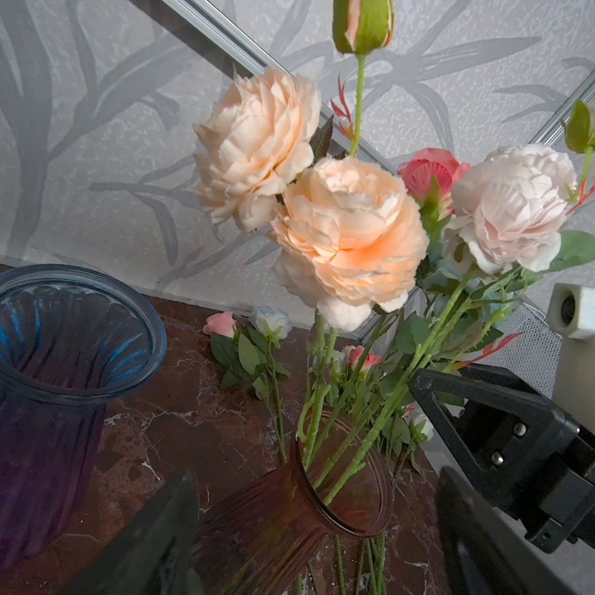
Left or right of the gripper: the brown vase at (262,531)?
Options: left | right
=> left
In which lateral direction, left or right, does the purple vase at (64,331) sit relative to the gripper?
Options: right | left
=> left
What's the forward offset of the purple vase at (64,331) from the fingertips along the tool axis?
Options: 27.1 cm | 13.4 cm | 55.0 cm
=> 13.4 cm
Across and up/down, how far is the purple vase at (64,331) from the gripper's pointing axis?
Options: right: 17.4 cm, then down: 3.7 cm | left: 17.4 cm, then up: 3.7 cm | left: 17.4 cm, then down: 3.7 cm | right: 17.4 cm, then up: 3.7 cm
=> left: 17.4 cm, then down: 3.7 cm
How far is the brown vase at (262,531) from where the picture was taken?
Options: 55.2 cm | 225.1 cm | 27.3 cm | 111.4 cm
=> 27.3 cm
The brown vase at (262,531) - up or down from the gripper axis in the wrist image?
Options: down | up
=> down
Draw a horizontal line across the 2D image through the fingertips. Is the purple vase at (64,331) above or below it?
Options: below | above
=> above
